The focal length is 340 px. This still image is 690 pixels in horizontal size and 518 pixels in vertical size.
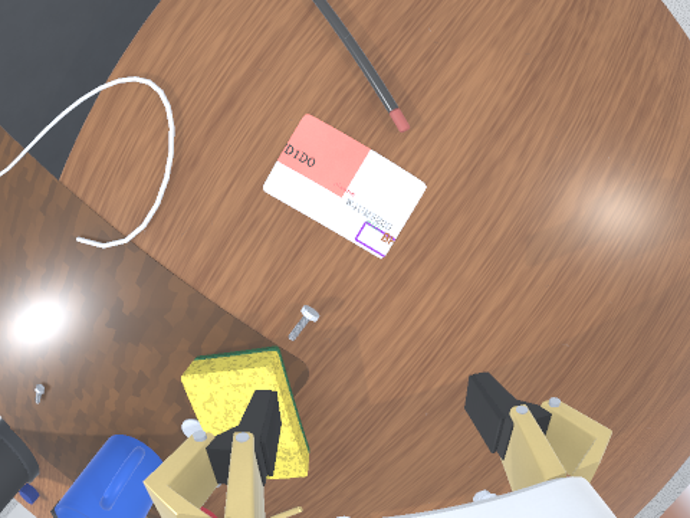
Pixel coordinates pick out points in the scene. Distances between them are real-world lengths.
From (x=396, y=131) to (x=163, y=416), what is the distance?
27.5 centimetres

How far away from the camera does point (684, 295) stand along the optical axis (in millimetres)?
232

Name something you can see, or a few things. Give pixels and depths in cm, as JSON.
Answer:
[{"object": "cap", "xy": [29, 494], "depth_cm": 25.3}, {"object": "bolt", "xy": [304, 321], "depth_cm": 21.1}, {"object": "sponge", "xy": [232, 390], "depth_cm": 19.4}, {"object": "coin", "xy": [190, 426], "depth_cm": 23.3}, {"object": "pen", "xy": [364, 65], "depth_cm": 18.1}, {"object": "card", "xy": [344, 186], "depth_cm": 20.2}]

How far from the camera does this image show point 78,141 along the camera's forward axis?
7.37 inches

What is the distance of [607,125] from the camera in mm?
198

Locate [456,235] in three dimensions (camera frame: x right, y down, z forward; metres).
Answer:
(0.071, -0.015, 0.211)

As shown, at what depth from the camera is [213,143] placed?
19.4 cm

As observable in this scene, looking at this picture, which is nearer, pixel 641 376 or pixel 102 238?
pixel 102 238

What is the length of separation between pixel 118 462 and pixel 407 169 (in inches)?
12.44

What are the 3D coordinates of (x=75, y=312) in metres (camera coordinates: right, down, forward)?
(-0.214, 0.043, 0.213)

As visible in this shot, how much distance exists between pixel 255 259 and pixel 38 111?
57.5cm

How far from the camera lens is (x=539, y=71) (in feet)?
0.621

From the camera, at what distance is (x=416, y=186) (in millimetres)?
203

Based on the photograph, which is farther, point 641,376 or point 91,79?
point 91,79

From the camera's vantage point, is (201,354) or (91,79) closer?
(201,354)

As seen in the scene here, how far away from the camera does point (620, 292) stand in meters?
0.226

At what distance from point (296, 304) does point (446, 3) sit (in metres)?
0.226

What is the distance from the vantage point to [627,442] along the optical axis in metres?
0.269
